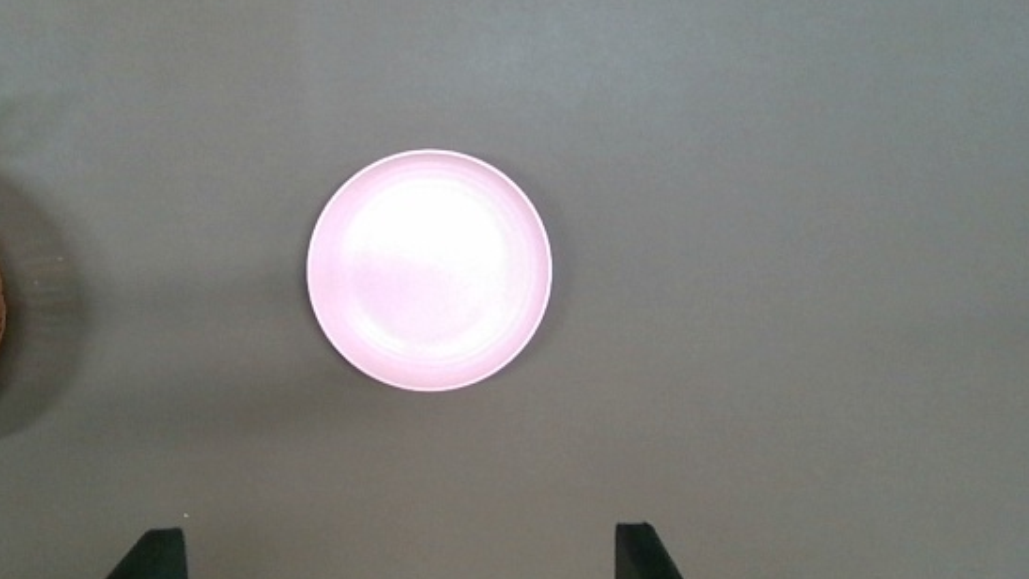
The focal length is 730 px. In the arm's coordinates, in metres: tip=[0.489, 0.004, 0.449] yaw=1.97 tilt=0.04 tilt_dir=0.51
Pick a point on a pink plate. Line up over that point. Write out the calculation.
Pink plate: pixel (429, 273)
Going straight down, the gripper lands at: (428, 264)
Error right in the image ≈ 0.000 m
Error up in the image ≈ -0.008 m
Image right, in the arm's axes = (cos(yaw), sin(yaw)) = (cos(1.97), sin(1.97)) = (-0.389, 0.921)
Image up, in the arm's axes = (-sin(yaw), cos(yaw)) = (-0.921, -0.389)
Move = error right × image right + error up × image up = 0.000 × (-0.389, 0.921) + (-0.008) × (-0.921, -0.389) = (0.007, 0.003) m
Goal = tip + move = (0.489, 0.004) + (0.007, 0.003) = (0.496, 0.007) m
Length of the move = √(0.007² + 0.003²) = 0.008 m
Lined up before the move (within 0.02 m)? 0.008 < 0.02, so yes
